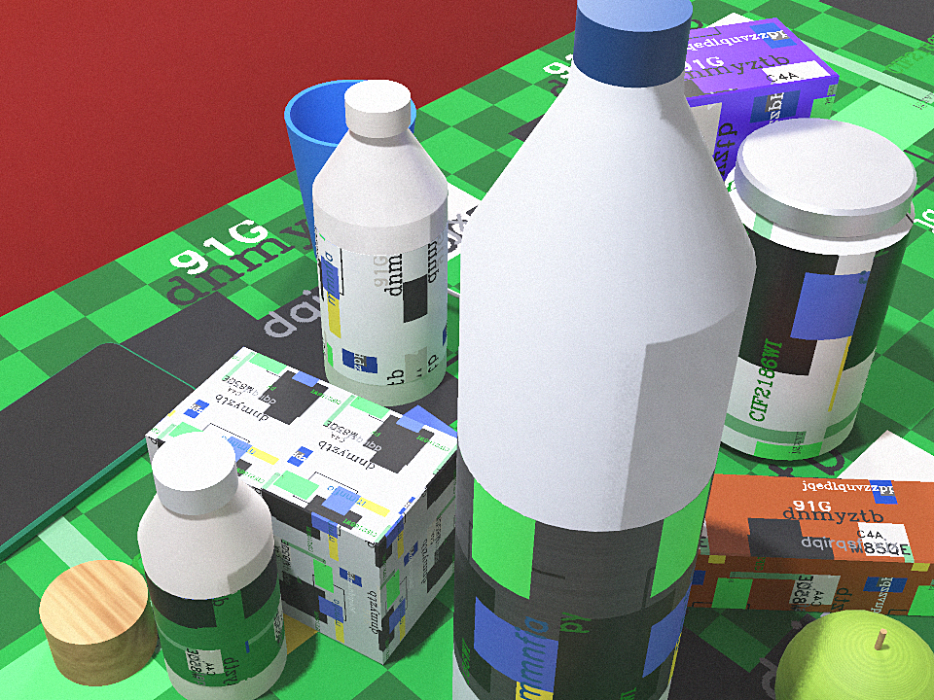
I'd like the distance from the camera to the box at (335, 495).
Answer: 52.0 centimetres
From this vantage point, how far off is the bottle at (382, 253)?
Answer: 60.8 centimetres
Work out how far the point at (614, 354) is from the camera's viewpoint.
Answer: 35.8 centimetres
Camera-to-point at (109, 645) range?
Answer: 52.7 centimetres
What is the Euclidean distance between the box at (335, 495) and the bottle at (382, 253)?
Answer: 13.7 centimetres
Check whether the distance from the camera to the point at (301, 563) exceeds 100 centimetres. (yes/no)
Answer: no
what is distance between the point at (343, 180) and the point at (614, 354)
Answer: 27.2 centimetres
